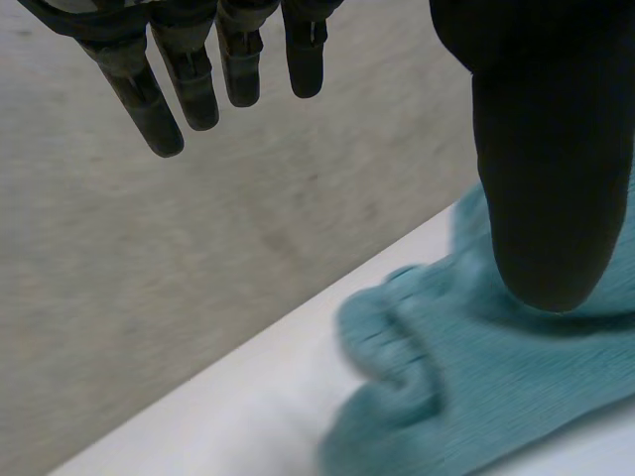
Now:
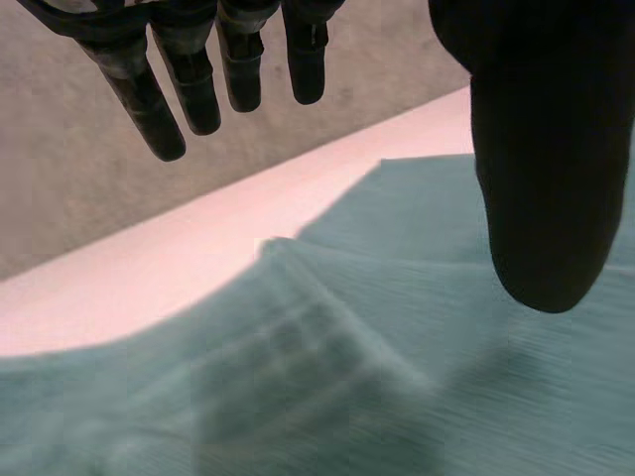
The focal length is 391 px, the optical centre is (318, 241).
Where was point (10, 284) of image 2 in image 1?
out of view
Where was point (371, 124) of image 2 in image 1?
[404, 235]
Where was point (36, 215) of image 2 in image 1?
[26, 416]
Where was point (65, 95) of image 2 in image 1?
[69, 261]
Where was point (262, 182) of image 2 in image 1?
[303, 320]
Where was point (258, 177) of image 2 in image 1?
[295, 315]
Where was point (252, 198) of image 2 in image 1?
[297, 342]
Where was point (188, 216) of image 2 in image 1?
[221, 380]
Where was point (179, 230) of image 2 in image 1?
[213, 401]
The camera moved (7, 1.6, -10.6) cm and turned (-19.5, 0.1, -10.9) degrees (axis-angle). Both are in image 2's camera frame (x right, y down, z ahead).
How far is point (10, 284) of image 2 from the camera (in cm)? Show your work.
Same point in image 1: out of view, so can't triangulate
Depth ≈ 58.4 cm
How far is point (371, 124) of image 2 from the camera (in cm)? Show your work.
Same point in image 1: (404, 235)
Lens distortion: small
With the camera's turn undone = (404, 235) rotated by (19.5, -0.1, 10.9) degrees = (421, 115)
Disparity in x = 421 − 371 = 50 px
Pixels from centre = 421 − 318 = 103 px
Depth = (focal length × move right − pixels from centre × move ahead) ÷ disparity = (391 × 7 − 103 × (-10.6)) ÷ 50 = (2737 − (-1091.8)) ÷ 50 = 3828.8 ÷ 50 = 76.6 cm
